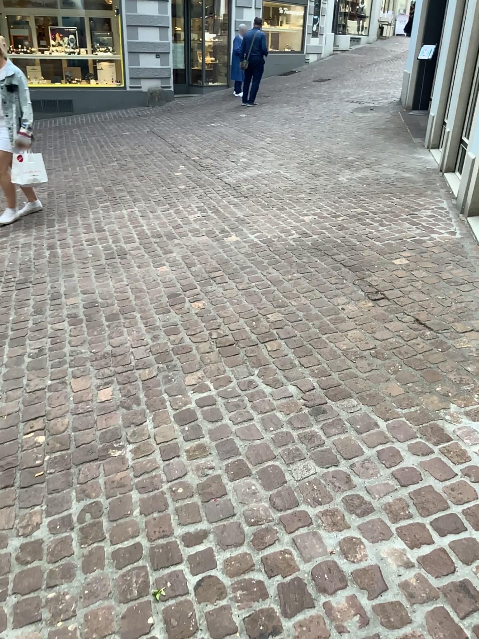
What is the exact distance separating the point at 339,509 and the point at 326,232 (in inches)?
109

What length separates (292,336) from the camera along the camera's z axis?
2.80m

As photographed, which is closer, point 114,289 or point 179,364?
point 179,364

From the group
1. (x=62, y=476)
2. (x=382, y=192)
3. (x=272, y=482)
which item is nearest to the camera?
(x=272, y=482)

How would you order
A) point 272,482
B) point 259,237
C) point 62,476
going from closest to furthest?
point 272,482
point 62,476
point 259,237

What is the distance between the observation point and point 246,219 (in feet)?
15.1

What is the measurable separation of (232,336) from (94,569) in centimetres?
144

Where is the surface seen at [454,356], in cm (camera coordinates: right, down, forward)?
(102, 21, 252)

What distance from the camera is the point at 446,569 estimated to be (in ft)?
5.09

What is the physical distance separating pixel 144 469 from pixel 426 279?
2142 millimetres

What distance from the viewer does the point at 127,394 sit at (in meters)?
2.48

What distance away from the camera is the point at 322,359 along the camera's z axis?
2.59m

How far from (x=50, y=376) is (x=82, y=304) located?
833 millimetres

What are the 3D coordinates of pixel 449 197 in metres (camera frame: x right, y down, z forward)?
(1.86, -1.02, 4.71)

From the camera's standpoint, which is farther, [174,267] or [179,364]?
[174,267]

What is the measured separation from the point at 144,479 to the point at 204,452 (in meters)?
0.25

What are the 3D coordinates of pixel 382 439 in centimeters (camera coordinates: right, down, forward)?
(55, 49, 205)

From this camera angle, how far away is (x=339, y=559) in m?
1.60

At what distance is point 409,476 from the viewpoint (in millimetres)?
1861

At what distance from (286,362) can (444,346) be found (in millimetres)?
773

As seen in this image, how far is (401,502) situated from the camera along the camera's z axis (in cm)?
177

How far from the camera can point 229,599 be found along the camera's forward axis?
152cm
